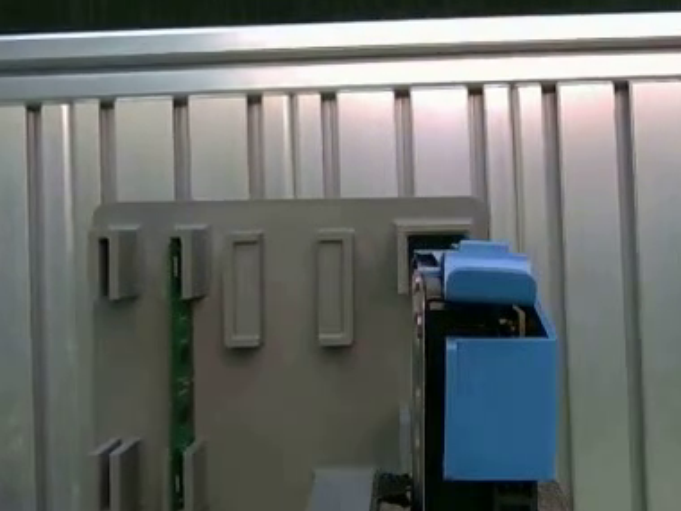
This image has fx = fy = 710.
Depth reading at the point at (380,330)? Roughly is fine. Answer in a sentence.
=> Relative to the camera, the point at (380,330) sits at a depth of 37cm.
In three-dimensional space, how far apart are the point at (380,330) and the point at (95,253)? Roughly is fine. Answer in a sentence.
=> Measured in 3D, the distance from the point at (380,330) to the point at (95,253) is 15cm.
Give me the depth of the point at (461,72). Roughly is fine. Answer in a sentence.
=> From where the picture was taken, the point at (461,72) is about 37cm away.
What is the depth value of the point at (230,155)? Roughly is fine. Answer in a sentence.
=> The distance from the camera to the point at (230,155) comes out to 38cm.
